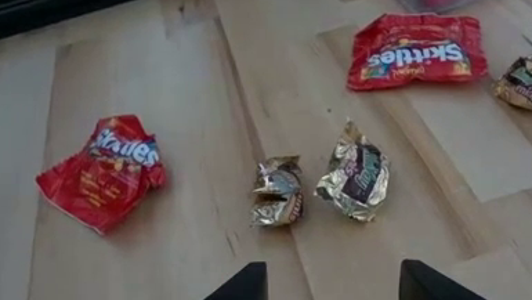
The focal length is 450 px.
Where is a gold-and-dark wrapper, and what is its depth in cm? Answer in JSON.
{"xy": [351, 187], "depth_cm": 21.6}
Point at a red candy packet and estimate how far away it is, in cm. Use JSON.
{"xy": [97, 185], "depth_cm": 25.2}
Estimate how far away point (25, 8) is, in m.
0.388
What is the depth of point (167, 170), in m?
0.266
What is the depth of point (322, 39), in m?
0.321
